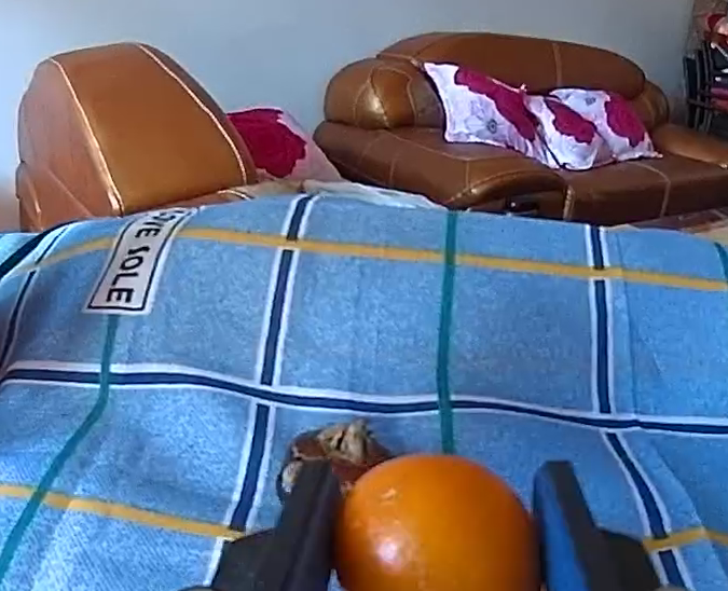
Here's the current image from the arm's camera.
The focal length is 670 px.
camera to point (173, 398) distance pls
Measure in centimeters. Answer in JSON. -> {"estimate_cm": 28}
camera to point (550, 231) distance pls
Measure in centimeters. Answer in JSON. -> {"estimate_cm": 34}
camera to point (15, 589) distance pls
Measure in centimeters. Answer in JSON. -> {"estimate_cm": 18}
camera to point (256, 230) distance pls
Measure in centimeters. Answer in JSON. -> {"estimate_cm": 33}
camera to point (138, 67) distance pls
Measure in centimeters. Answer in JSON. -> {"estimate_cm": 123}
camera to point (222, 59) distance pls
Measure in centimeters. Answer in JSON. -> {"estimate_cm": 237}
